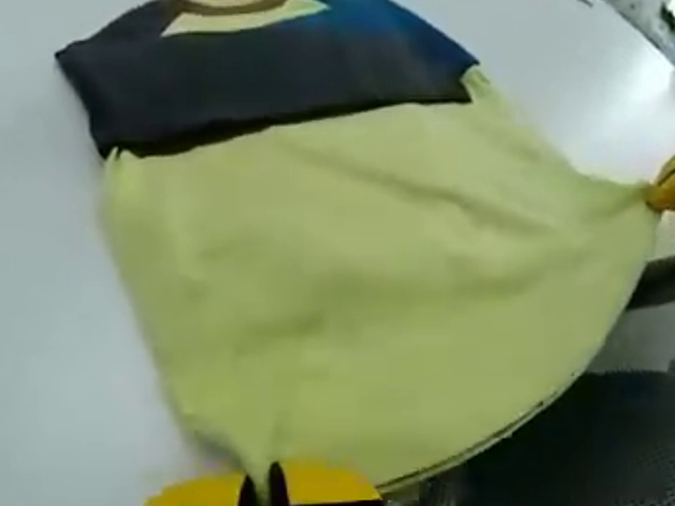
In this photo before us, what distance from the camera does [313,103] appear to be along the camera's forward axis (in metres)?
0.26

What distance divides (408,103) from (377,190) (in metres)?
0.11

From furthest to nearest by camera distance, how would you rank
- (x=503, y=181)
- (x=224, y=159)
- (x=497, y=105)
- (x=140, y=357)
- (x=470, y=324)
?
(x=497, y=105) > (x=503, y=181) > (x=224, y=159) > (x=470, y=324) > (x=140, y=357)

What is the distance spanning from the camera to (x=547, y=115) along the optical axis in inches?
14.39

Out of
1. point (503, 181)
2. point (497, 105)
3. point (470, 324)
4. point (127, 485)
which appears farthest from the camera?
point (497, 105)

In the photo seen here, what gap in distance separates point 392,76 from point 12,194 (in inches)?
11.08

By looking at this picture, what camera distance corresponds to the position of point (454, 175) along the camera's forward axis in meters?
0.26

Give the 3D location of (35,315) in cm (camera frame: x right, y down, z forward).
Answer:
(-13.9, 2.8, 15.2)

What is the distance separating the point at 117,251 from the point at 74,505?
0.398ft

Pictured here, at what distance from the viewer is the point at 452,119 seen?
0.983ft

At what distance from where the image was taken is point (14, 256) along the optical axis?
0.532 feet

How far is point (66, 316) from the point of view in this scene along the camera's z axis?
0.514 feet

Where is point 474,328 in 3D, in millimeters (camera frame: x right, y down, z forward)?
(69, 36, 195)

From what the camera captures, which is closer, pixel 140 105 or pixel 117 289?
pixel 117 289

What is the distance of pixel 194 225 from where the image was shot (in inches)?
7.26

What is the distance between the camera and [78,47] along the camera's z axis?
0.25 meters

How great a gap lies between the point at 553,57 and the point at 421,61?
0.999 feet

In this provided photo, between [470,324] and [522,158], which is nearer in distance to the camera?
[470,324]

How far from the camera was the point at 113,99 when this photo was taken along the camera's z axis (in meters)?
0.22

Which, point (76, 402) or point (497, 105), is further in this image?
point (497, 105)

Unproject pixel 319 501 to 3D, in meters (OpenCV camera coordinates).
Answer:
(-0.002, 0.057, 0.084)

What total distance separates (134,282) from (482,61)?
0.40 m

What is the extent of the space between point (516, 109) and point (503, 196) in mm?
146
